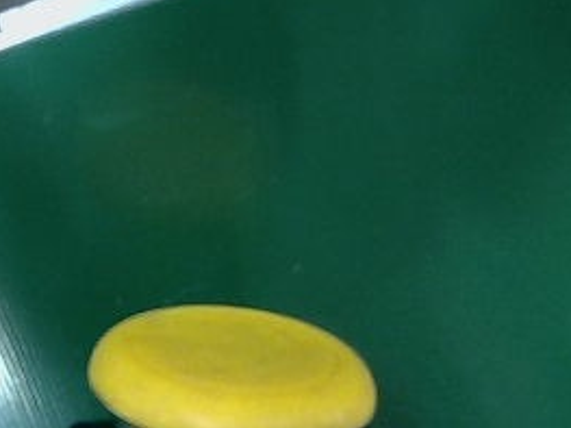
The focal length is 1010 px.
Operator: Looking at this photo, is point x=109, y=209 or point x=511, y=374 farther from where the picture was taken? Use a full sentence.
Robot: Depth comparison of point x=109, y=209 and point x=511, y=374: the farther is point x=511, y=374.
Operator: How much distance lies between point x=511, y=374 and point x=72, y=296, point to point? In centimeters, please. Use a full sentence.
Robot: The distance from point x=511, y=374 to point x=72, y=296 is 8.0 centimetres.
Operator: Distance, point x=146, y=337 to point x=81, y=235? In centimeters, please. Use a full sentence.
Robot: Measured in 3D, the distance from point x=146, y=337 to point x=81, y=235 is 2.6 centimetres.
